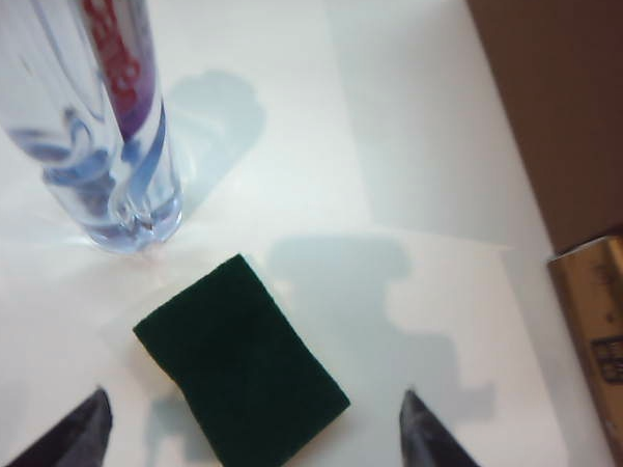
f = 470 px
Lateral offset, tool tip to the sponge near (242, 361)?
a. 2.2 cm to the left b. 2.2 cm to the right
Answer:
a.
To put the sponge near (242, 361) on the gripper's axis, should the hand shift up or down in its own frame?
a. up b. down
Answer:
b.
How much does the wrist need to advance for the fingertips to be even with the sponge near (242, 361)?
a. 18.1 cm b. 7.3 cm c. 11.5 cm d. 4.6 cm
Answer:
c.
